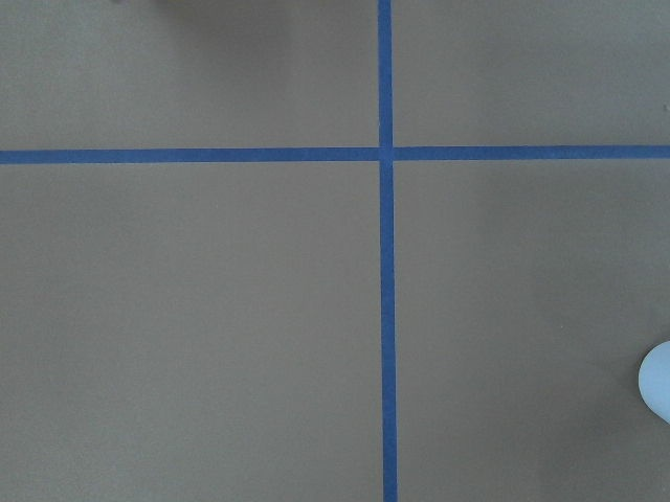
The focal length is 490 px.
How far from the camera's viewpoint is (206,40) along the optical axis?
0.353 m

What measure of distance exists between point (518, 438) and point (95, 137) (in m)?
0.374

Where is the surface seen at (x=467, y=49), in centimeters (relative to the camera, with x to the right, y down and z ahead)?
(9.6, -14.8, 35.3)

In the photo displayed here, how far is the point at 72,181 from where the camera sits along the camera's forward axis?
35.2cm

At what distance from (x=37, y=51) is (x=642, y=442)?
0.522m

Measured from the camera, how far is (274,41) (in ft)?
1.159

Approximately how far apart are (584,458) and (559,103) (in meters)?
0.257

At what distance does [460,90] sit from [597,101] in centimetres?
10.0

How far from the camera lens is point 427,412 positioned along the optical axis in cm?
34.9

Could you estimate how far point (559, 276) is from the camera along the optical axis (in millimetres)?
351

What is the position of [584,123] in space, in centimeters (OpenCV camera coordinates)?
(18.1, -9.4, 35.2)

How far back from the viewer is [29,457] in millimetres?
349

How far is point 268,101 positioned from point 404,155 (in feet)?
0.347

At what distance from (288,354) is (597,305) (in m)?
0.225

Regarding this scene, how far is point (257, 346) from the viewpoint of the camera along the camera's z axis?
0.350 meters

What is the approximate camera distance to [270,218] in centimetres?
35.1

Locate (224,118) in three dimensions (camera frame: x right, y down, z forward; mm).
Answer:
(-80, -98, 352)

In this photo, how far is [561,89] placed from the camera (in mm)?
353
